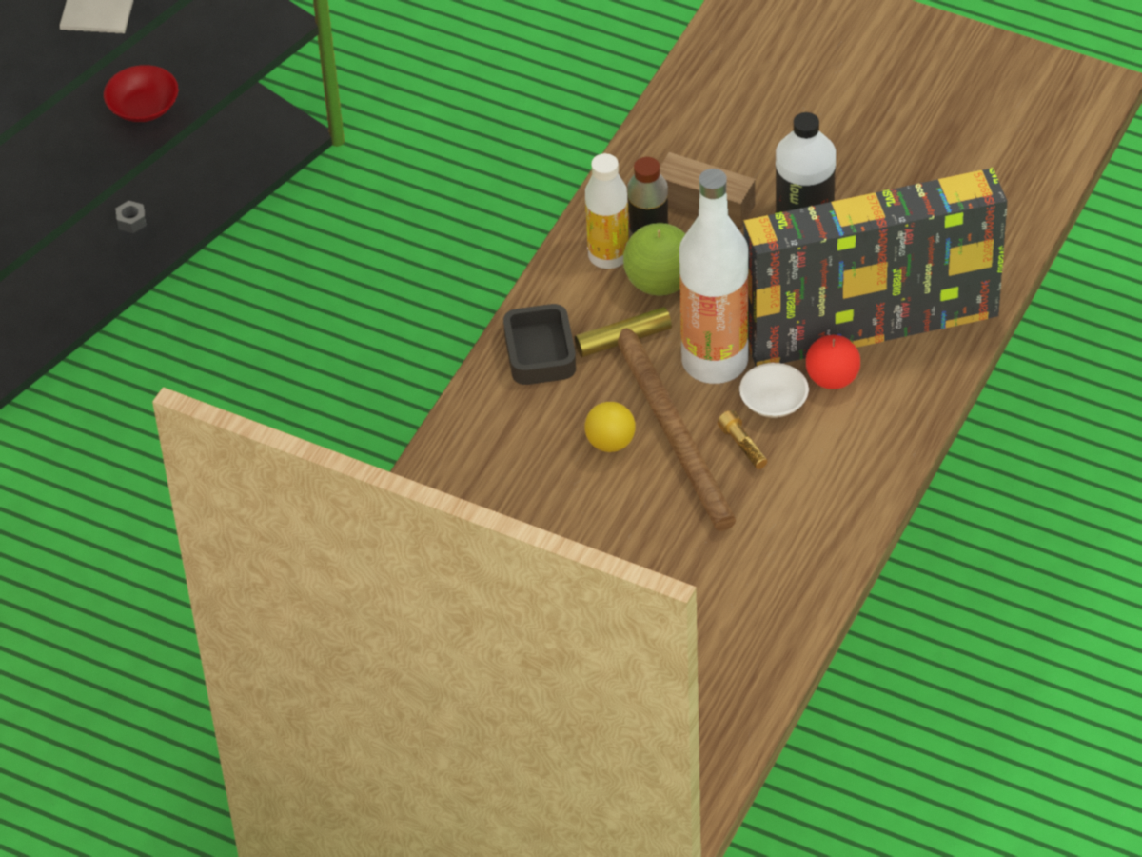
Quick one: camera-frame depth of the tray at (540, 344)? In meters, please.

4.41 m.

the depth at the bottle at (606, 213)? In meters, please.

4.41 m.

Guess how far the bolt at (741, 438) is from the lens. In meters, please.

4.29 m.

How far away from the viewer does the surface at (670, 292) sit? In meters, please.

4.43 m.

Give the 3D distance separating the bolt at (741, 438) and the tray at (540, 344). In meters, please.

0.28 m.

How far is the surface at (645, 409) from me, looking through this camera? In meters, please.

4.34 m.

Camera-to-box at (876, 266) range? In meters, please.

4.29 m.

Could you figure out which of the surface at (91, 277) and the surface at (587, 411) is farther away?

The surface at (91, 277).

